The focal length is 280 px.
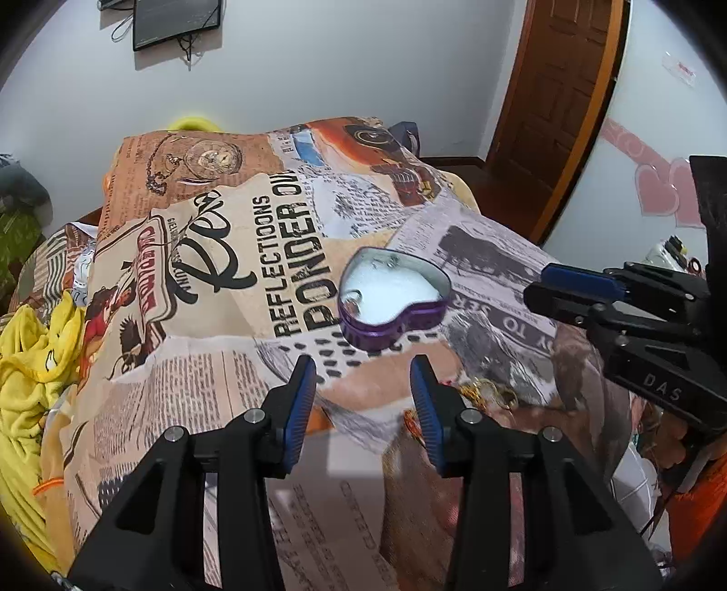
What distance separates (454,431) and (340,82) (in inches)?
62.36

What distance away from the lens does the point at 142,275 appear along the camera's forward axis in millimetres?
248

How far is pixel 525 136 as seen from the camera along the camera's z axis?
153.2cm

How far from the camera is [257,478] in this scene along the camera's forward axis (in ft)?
0.18

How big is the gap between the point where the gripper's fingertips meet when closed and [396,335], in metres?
0.10

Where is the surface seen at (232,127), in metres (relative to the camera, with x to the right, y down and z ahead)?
(-0.649, -0.816, 1.087)

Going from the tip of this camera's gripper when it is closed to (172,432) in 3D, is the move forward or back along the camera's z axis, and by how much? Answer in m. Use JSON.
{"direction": "back", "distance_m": 0.067}

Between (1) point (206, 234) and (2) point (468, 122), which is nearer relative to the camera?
(1) point (206, 234)

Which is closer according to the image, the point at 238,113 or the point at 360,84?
the point at 238,113

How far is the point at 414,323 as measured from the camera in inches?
9.27

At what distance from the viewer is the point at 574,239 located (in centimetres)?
100.0

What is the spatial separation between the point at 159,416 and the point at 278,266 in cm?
19.6

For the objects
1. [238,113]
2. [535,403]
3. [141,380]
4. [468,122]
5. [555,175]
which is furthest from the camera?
[468,122]

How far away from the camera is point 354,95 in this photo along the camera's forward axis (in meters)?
1.25

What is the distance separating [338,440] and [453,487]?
0.282 feet

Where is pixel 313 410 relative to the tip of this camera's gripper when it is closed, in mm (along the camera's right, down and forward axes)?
(-34, 45, 46)

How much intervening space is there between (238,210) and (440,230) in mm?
264

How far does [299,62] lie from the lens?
0.98 m

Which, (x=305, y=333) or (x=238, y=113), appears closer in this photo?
(x=305, y=333)

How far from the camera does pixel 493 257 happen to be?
320 mm

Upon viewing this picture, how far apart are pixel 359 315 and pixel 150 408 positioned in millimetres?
178

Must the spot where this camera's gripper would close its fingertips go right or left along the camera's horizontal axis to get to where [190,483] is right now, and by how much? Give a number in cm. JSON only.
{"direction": "left", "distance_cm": 4.7}

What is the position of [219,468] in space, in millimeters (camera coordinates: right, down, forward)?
(-37, 45, 54)

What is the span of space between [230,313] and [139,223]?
0.33 meters

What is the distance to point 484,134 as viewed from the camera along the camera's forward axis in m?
1.87

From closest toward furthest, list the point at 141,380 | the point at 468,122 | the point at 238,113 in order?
the point at 141,380, the point at 238,113, the point at 468,122

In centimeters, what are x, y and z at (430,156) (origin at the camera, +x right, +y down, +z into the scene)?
(48.5, -100.2, 183.8)
